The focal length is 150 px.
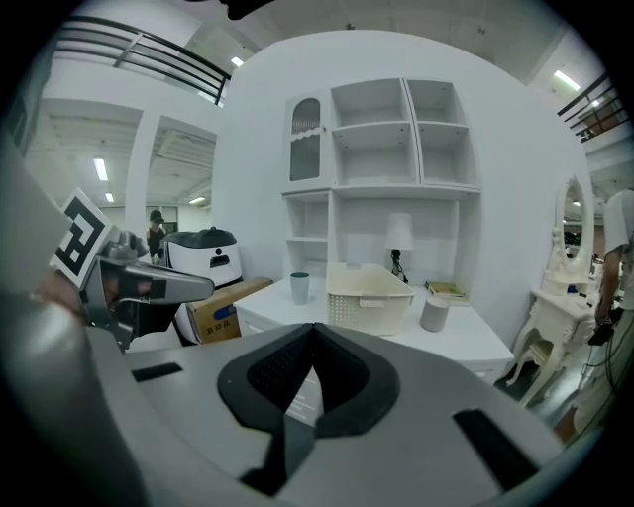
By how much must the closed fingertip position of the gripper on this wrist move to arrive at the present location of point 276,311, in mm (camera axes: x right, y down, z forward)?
(-146, 176, 429)

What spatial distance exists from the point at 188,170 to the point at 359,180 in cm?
385.9

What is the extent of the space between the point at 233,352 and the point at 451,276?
106.1cm

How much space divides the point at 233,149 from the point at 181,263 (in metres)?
1.33

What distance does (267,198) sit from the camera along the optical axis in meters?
1.19

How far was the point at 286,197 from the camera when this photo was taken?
818 mm

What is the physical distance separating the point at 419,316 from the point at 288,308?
1.658 feet

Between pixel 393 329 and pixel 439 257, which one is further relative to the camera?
pixel 439 257

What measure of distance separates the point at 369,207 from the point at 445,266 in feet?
1.91

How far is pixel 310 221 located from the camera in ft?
3.36

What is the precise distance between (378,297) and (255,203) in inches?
50.31

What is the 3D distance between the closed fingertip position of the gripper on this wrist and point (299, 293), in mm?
488

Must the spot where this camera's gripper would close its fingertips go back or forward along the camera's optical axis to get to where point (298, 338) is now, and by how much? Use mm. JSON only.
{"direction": "back", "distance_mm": 18}

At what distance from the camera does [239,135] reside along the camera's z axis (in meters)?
1.28

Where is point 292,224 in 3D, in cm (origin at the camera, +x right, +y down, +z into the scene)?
(-15.0, -16.5, 90.3)

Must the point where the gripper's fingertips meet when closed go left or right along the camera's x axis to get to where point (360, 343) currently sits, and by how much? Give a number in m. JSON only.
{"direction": "right", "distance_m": 0.032}

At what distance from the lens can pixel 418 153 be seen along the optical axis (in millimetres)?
515

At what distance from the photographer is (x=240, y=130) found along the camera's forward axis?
4.174 feet

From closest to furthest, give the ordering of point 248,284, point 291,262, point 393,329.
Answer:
point 393,329
point 291,262
point 248,284

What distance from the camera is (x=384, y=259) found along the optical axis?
0.88 metres

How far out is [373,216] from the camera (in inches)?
34.31

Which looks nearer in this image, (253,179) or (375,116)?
(375,116)

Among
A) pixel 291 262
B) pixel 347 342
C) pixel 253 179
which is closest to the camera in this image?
pixel 347 342

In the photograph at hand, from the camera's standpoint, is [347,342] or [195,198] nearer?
[347,342]

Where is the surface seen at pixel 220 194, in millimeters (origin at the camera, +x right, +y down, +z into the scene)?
(-1127, -660, 1510)

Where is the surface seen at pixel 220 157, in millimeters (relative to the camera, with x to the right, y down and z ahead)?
(-1181, -1140, 1468)

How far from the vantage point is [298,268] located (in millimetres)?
997
